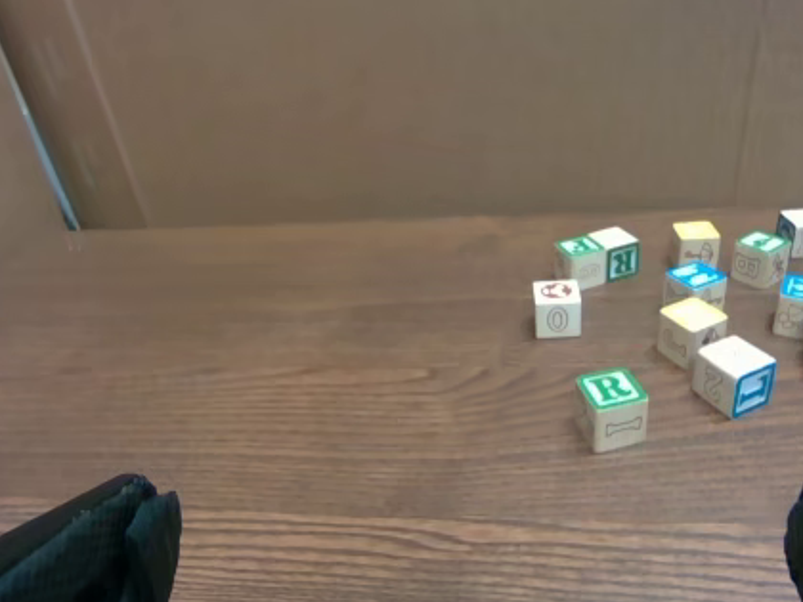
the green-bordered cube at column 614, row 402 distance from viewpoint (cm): 32.0
